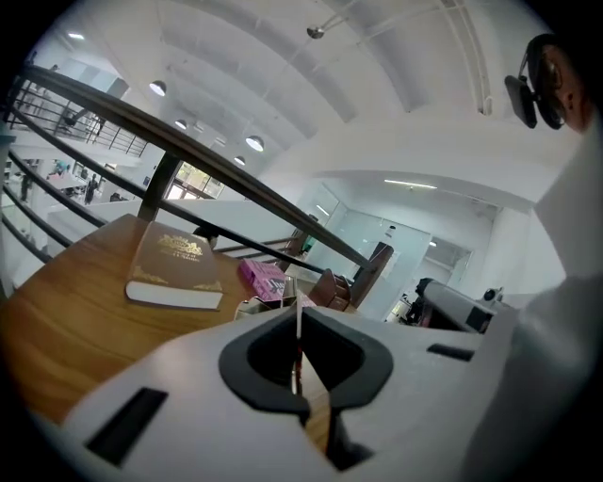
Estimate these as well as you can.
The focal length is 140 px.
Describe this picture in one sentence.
A fisheye view from a gripper shows a wooden surface with a brown book and a pink packet on it, beside a dark railing in a bright, white indoor space with an arched ceiling.

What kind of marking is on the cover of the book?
Ornate gold decoration and lettering

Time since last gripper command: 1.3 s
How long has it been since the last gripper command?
It has been 1.3 seconds since the last gripper command.

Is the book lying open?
No, the book is closed.

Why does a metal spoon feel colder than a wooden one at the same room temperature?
Metal conducts heat away from your hand faster than wood does.

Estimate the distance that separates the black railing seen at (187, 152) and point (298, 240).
About 2.04 m.

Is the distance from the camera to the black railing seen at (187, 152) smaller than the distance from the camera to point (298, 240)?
Yes.

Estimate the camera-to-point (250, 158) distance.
About 5.64 m.

